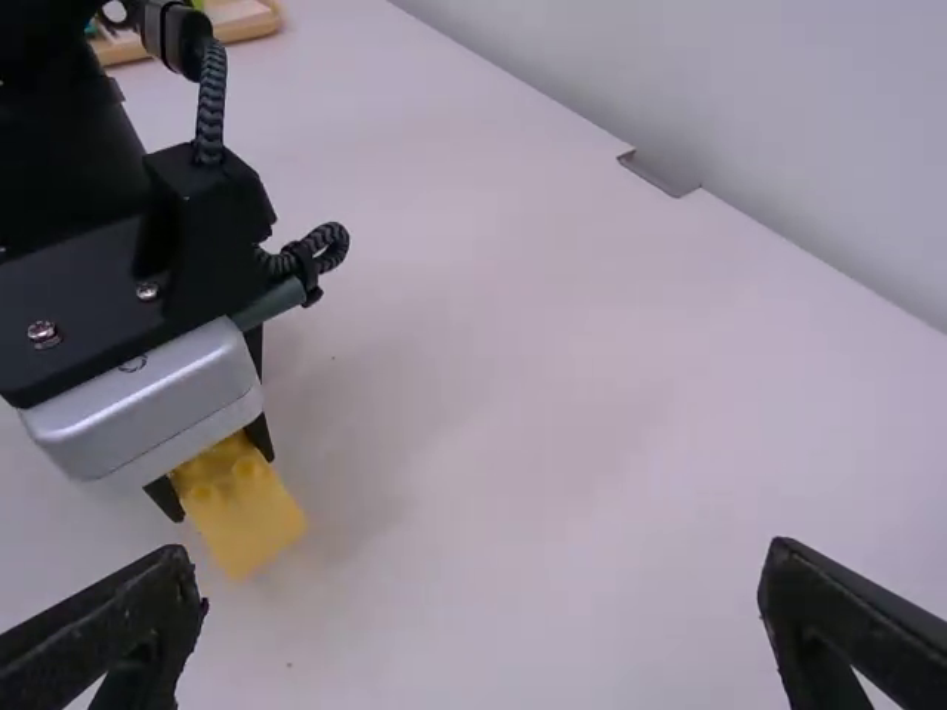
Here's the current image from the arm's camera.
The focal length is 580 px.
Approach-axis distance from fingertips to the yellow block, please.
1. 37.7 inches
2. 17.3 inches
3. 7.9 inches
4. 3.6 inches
4.
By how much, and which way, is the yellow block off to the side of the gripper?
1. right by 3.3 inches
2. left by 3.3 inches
2.
